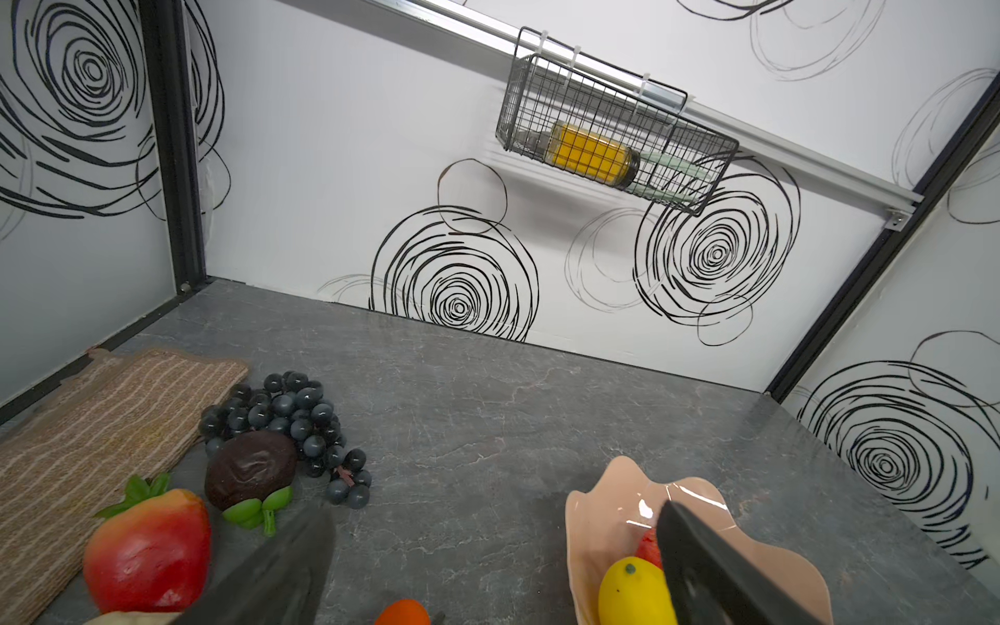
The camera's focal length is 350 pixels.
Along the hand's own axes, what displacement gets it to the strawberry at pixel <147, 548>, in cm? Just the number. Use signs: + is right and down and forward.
[-21.0, 12.3, 7.1]

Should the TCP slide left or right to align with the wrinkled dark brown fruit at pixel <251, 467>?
left

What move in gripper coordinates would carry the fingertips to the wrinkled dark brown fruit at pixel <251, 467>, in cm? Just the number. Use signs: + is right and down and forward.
[-18.2, 12.3, 12.8]

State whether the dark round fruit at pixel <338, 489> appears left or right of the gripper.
left

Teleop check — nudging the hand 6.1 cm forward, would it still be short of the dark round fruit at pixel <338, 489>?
yes

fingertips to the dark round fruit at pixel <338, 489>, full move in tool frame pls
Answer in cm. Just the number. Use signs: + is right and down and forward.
[-13.1, 16.5, 14.3]

